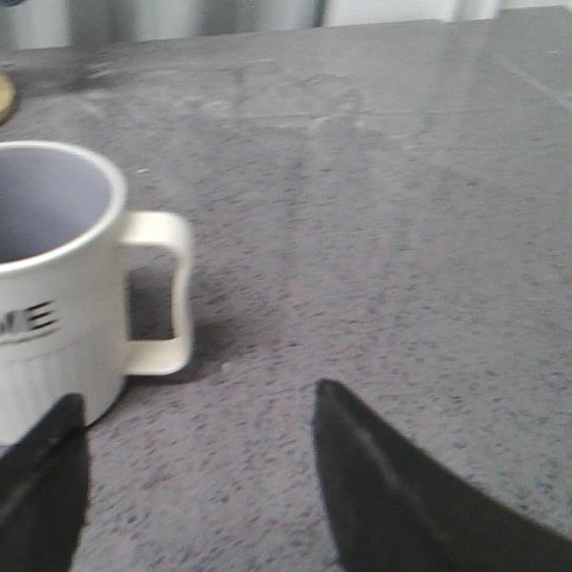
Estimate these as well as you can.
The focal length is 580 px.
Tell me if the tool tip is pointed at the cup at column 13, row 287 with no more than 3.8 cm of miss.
no
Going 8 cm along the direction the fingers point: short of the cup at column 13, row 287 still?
no
